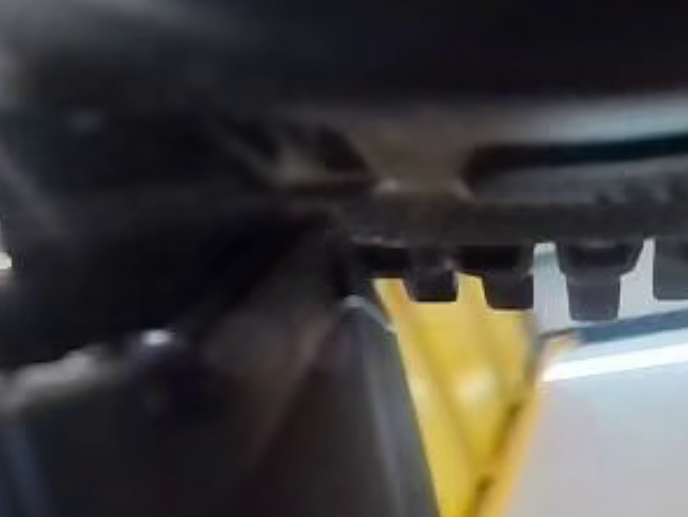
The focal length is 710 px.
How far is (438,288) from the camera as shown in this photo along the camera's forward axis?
11.8 centimetres

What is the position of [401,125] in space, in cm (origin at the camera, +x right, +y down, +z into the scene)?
(0.5, -1.1, 6.1)

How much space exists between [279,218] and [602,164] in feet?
0.095

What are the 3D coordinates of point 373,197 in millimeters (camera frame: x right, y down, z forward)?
(3, -6, 70)

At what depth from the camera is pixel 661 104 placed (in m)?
0.055

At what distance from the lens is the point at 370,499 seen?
0.216ft

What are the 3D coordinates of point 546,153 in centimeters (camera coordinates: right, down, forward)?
(1.7, -0.9, 6.0)

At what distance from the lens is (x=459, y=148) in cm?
6.2

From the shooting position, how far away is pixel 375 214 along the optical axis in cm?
7.5

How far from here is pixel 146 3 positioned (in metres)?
0.058

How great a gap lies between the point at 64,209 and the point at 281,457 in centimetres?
2.7

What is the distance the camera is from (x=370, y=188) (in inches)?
2.69

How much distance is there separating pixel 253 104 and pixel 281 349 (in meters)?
0.020

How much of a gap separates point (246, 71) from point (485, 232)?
33 mm

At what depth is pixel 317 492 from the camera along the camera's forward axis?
0.061 meters

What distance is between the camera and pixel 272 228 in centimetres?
6.6

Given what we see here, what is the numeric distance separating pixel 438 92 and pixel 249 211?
0.065ft

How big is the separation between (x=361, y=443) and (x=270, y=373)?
1.3 cm
